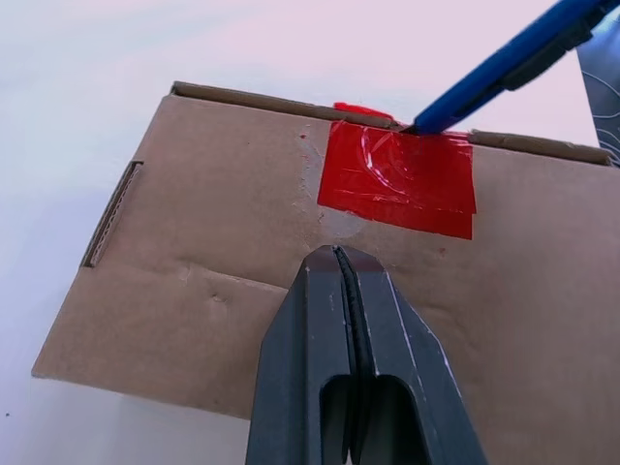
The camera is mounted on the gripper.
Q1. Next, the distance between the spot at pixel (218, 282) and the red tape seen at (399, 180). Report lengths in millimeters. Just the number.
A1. 63

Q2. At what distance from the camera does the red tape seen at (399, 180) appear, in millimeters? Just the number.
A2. 120

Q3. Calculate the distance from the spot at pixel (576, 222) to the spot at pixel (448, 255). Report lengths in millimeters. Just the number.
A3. 42

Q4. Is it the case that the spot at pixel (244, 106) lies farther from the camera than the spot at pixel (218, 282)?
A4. Yes

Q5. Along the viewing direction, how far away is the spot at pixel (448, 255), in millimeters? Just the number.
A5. 108

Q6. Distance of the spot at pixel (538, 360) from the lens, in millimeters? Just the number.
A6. 93

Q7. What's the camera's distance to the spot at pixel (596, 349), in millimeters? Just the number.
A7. 95

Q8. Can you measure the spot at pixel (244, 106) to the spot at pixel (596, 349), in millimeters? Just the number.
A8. 125

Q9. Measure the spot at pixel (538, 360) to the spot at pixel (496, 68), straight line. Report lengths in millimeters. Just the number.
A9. 76

